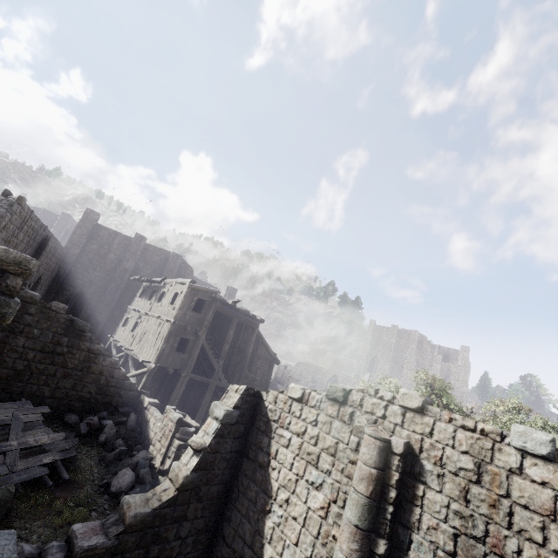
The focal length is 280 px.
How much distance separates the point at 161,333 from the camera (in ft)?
59.9

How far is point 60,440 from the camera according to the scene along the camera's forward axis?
36.1ft

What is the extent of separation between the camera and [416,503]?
6.22 meters

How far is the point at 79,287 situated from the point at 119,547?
27.0 metres

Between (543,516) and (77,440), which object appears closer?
(543,516)

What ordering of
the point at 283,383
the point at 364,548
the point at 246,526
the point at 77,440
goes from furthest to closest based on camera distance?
the point at 283,383 → the point at 77,440 → the point at 246,526 → the point at 364,548

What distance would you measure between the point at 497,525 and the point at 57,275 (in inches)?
1325

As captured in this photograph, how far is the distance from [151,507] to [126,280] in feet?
86.8

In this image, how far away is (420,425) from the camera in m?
6.79

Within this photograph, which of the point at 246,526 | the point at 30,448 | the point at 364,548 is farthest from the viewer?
the point at 30,448

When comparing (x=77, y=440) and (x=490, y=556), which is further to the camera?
(x=77, y=440)

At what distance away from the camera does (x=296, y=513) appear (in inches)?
306

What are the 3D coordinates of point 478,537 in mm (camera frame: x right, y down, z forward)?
(3863, 5013, 5410)

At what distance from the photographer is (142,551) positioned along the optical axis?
756cm

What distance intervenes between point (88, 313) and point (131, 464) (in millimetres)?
21574

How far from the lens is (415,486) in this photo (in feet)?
20.8

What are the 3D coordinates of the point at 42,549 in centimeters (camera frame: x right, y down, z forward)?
(-545, 624, 643)

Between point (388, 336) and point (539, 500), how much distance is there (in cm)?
6253

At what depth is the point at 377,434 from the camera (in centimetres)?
680

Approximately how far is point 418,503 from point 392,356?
200 feet

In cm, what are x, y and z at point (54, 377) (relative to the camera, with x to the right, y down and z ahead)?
(-1081, 472, 1343)

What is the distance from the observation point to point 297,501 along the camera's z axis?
789 cm

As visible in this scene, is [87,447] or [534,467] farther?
[87,447]
